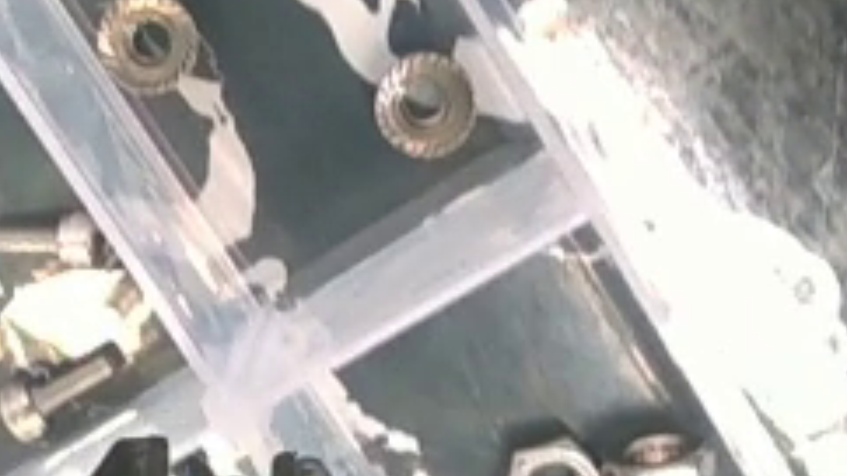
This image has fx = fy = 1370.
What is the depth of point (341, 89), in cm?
18.5
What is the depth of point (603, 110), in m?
0.18
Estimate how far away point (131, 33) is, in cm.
18.2
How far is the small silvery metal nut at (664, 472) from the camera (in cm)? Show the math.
True size ≈ 1.4 cm
Edges: (617, 472), (712, 472)
Size in pixels = 712 - 617 = 95 px
Distance from the camera = focal length · true size / size in pixels = 1370 · 1.4 / 95 = 20.2 cm
